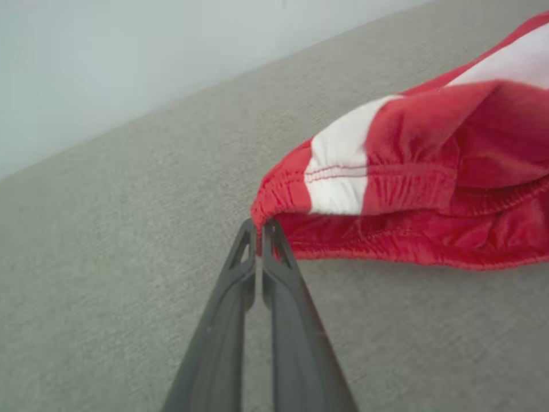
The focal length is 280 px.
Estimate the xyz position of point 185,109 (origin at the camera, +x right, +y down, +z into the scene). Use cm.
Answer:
(-8.8, -9.5, 26.8)

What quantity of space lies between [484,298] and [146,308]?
16.7 centimetres

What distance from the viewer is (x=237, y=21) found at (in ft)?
1.245

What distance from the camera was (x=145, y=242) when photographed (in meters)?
0.173

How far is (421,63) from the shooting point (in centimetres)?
25.5

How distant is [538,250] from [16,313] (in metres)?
0.281

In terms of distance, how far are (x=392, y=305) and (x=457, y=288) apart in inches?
1.28

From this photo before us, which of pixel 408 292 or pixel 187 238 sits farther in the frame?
pixel 187 238

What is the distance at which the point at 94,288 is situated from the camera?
15.9 centimetres

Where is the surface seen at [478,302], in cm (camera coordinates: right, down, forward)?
(9.4, 4.4, 13.4)

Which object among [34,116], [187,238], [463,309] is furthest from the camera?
[34,116]

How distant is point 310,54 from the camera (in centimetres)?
30.1

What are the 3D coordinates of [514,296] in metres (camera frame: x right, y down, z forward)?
(0.111, 0.042, 0.134)

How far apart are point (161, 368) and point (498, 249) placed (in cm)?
16.5

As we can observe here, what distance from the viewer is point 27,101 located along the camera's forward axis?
32.7cm

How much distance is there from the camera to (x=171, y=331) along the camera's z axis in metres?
0.139

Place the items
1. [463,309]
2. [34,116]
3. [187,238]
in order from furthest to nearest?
[34,116] > [187,238] > [463,309]

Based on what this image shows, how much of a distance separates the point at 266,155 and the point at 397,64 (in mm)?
163

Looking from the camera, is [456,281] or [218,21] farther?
[218,21]

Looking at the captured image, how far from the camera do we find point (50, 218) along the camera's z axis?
0.659 feet

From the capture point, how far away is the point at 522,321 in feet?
0.420

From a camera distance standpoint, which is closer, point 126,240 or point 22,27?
point 126,240

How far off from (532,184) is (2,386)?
0.276 m
